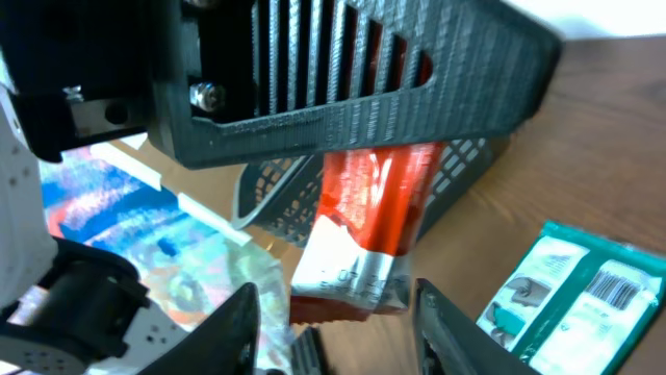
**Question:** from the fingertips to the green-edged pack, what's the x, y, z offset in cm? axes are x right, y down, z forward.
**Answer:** (25.3, 10.3, 26.0)

